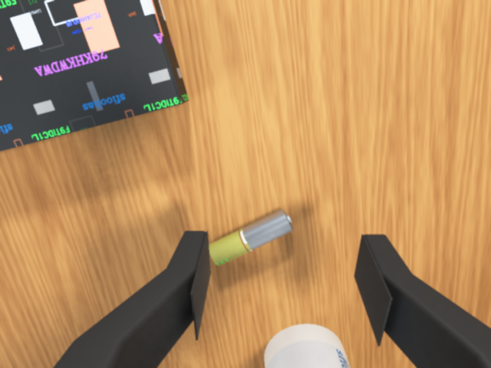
TCP correction for the surface at (192, 118)	left 4.8 centimeters / up 3.9 centimeters
gripper line to the surface at (475, 78), vertical (wrist cam)	up 5.9 centimeters
EE vertical move in image to aim at the surface at (36, 8)	up
sideways move to the battery	left 1.5 centimeters
the surface at (475, 78) lateral position vs fingertips	right 10.4 centimeters
the surface at (475, 78) depth along approach from the fingertips	7.8 centimeters
the battery distance to camera	19.2 centimeters
left or right from the gripper to the surface at (36, 8)	left
